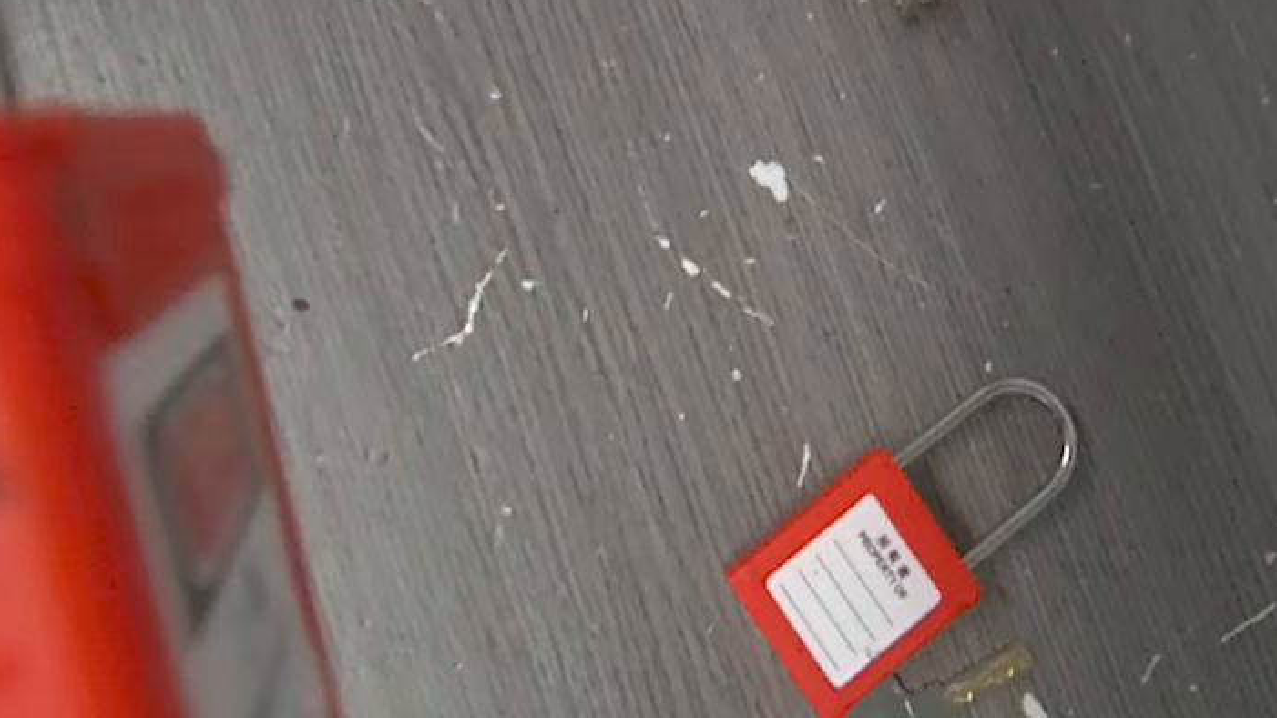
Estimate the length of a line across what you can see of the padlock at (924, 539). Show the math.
Physical size ≈ 3.9 cm
Edges: (859, 463), (976, 600)
Size in pixels = √((976 - 859)² + (600 - 463)²) = 180 px
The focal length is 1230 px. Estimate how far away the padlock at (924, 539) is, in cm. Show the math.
Depth = focal length · physical size / size in pixels = 1230 · 3.9 / 180 = 26.6 cm
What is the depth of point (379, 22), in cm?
29.7
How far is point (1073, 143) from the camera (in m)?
0.309
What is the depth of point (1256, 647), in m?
0.299
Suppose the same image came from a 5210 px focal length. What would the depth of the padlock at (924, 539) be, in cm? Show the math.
Depth = focal length · physical size / size in pixels = 5210 · 3.9 / 180 = 112.9 cm
